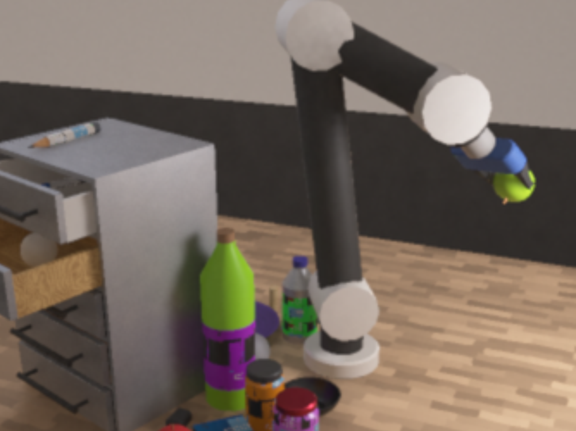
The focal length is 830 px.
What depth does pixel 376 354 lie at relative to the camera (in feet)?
4.985

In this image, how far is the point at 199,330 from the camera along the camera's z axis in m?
1.411

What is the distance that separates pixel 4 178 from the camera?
1227mm

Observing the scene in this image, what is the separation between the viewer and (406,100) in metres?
1.300

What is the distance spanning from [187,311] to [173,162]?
10.23 inches

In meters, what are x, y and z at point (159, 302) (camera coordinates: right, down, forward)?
(-0.206, 0.140, 1.325)

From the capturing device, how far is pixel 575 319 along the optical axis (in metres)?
1.713

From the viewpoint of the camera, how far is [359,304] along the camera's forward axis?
1.457 metres

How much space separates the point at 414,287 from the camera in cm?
186.0

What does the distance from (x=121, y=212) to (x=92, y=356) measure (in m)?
0.243

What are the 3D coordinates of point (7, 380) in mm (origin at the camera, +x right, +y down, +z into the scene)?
(-512, 301, 1492)

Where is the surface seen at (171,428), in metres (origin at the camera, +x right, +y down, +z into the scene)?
(-0.176, 0.321, 1.240)

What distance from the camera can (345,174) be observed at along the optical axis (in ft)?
4.577

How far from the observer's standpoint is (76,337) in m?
1.309

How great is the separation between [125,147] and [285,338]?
1.736ft
